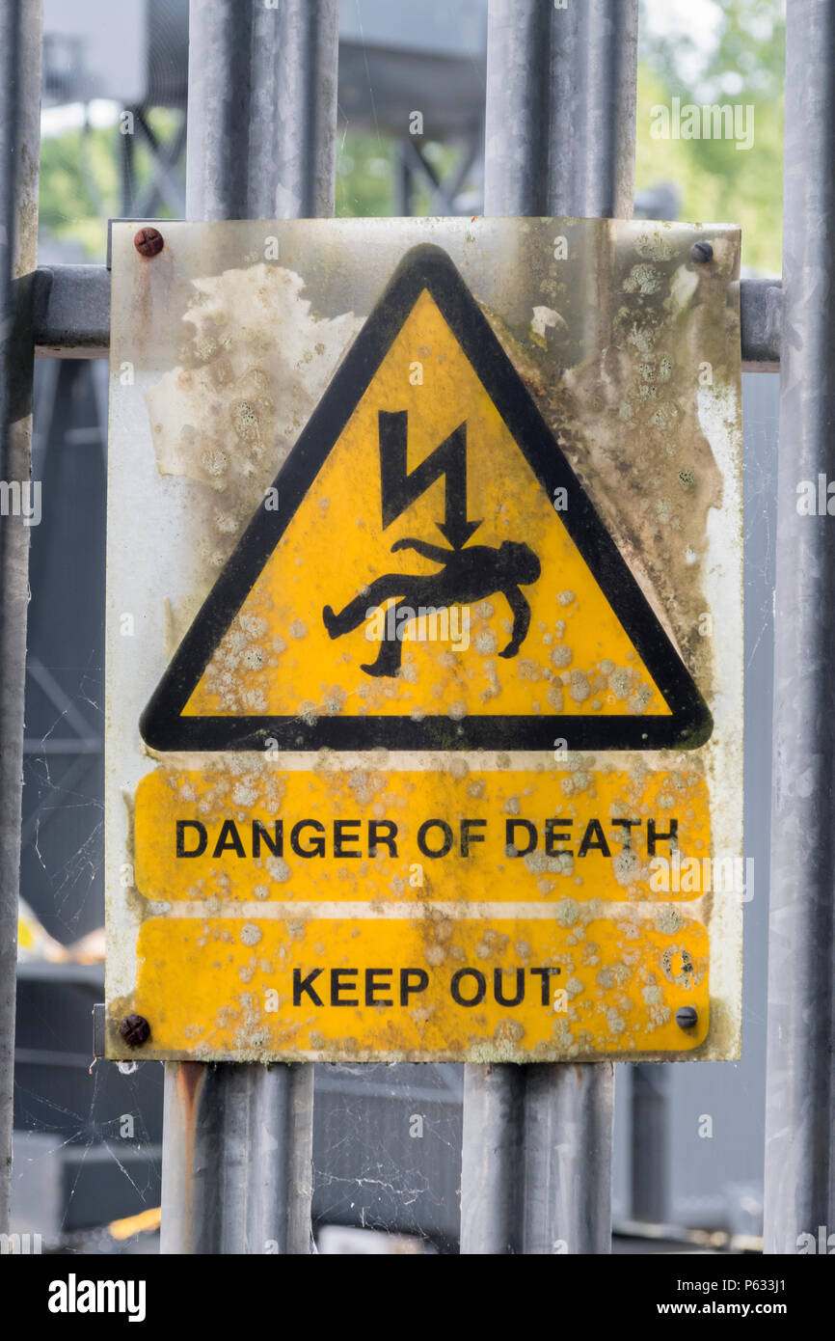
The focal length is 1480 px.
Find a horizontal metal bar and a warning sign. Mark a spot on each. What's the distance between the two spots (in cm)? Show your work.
Horizontal metal bar: pixel (89, 314), depth ≈ 72.8 cm
Warning sign: pixel (422, 643), depth ≈ 71.1 cm
Difference in the image plane ≈ 23.0 cm
Depth difference = 72.8 - 71.1 = 1.7 cm
Total distance = sqrt(difference in the image plane^2 + depth difference^2) = sqrt(23.0^2 + 1.7^2) = 23.1 cm
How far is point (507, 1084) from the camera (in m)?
0.711
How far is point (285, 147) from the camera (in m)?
0.717
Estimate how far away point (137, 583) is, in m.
0.714
